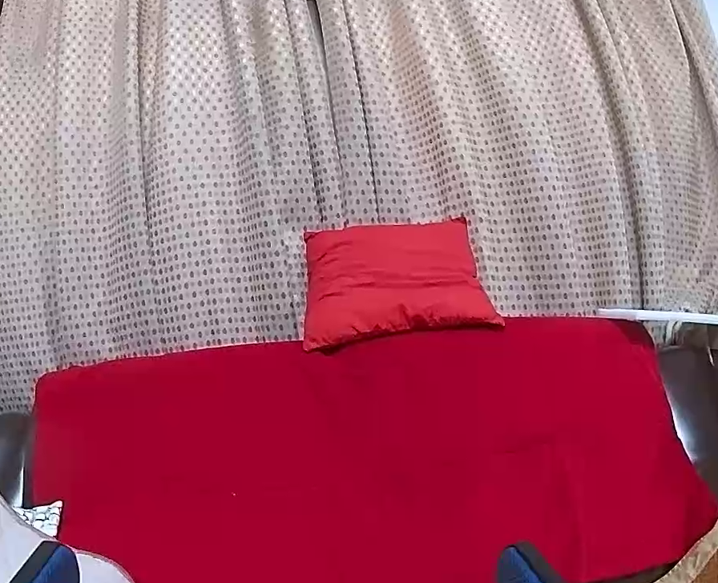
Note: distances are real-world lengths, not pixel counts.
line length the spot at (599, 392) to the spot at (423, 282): 16.4 in
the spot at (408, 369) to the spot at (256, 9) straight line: 38.8 in
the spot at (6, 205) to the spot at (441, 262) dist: 42.1 in
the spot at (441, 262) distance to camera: 42.3 in
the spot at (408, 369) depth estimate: 35.4 in
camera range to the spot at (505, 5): 45.6 in
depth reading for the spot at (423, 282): 39.7 in
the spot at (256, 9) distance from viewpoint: 44.7 in
